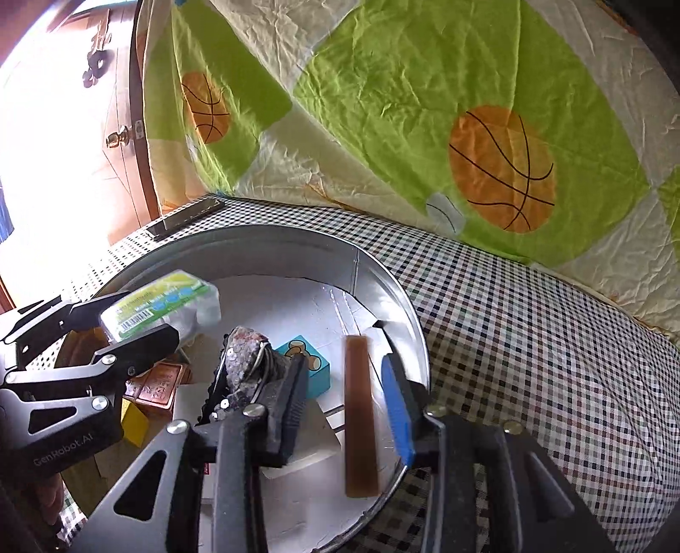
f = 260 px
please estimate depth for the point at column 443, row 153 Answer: approx. 27.5 cm
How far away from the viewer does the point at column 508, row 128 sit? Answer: approx. 21.3 cm
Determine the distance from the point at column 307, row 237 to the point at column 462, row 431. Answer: approx. 20.1 cm
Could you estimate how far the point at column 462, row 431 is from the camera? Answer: approx. 6.4 cm
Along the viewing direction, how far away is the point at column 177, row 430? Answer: approx. 6.2 cm
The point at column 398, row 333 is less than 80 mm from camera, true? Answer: no
